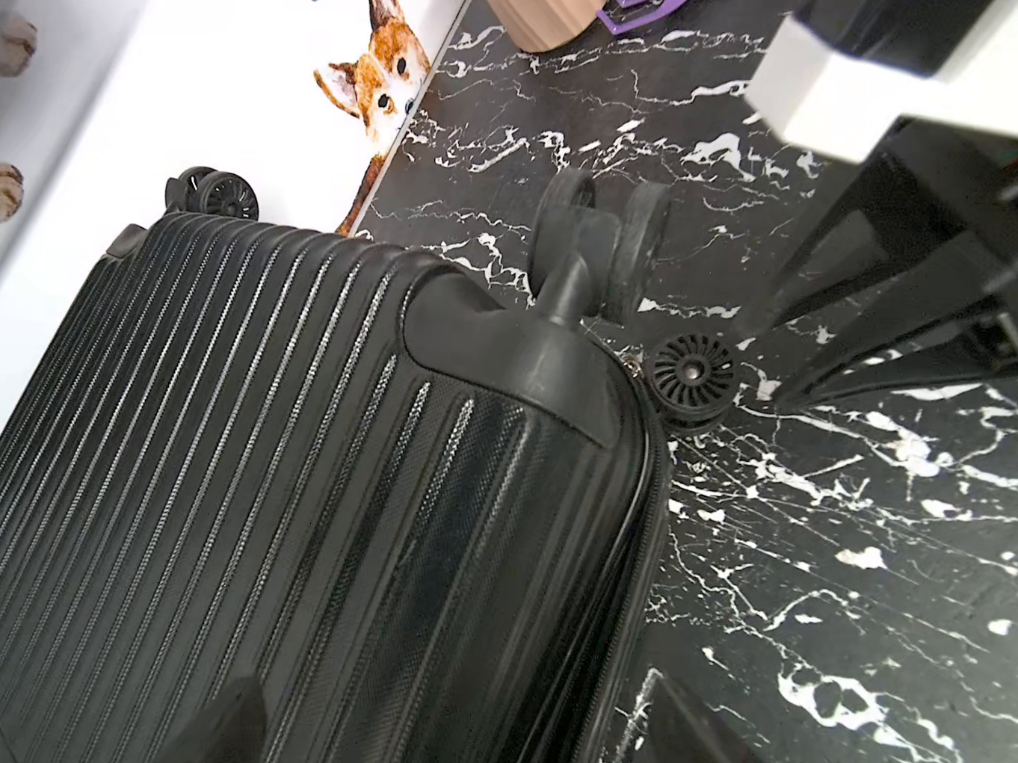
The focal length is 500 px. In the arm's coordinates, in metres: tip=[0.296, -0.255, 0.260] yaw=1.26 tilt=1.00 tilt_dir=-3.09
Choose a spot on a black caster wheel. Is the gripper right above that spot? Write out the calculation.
Black caster wheel: at (692, 378)
Spot straight below the gripper: (538, 697)
Error right in the image ≈ 0.044 m
Error up in the image ≈ 0.176 m
Image right, in the arm's axes = (cos(yaw), sin(yaw)) = (cos(1.26), sin(1.26)) = (0.306, 0.952)
Image up, in the arm's axes = (-sin(yaw), cos(yaw)) = (-0.952, 0.306)
Move = error right × image right + error up × image up = 0.044 × (0.306, 0.952) + 0.176 × (-0.952, 0.306) = (-0.154, 0.096) m
Goal = tip + move = (0.296, -0.255) + (-0.154, 0.096) = (0.142, -0.159) m
Length of the move = √((-0.154)² + 0.096²) = 0.181 m
Lined up (within 0.02 m)? 0.181 ≥ 0.02, so no
